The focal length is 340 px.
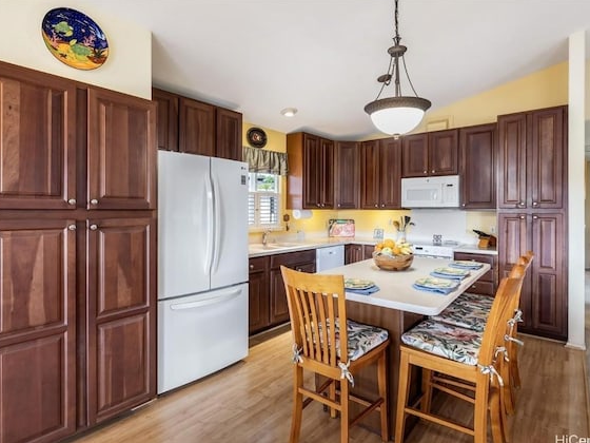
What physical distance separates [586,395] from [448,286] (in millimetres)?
1538

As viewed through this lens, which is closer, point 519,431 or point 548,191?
point 519,431

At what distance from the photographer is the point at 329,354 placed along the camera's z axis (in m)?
1.76

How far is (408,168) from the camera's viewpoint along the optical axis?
4.62 m

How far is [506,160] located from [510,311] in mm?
2373

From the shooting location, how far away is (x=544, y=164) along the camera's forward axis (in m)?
3.38

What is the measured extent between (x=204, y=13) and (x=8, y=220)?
5.66ft

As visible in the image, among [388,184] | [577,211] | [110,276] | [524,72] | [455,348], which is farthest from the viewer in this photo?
[388,184]

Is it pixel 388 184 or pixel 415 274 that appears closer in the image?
pixel 415 274

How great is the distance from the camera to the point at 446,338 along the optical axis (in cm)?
183

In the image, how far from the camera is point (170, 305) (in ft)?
7.99

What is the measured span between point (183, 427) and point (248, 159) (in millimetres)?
2867

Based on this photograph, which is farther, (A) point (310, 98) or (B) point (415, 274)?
(A) point (310, 98)

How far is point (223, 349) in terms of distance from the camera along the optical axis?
9.20ft

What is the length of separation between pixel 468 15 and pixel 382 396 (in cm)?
287

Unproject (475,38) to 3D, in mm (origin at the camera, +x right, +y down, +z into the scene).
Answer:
(1621, -1637, 2993)

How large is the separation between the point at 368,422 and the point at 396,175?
11.2ft

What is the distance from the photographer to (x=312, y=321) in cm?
176

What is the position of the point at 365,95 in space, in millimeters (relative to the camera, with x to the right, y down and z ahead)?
(826, -1478, 3960)

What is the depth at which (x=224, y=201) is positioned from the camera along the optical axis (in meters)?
2.78

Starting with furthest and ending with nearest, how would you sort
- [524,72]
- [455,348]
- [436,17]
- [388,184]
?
[388,184]
[524,72]
[436,17]
[455,348]

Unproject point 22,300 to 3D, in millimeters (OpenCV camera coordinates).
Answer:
(-1369, 395, 1748)

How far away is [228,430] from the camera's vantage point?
2.08m
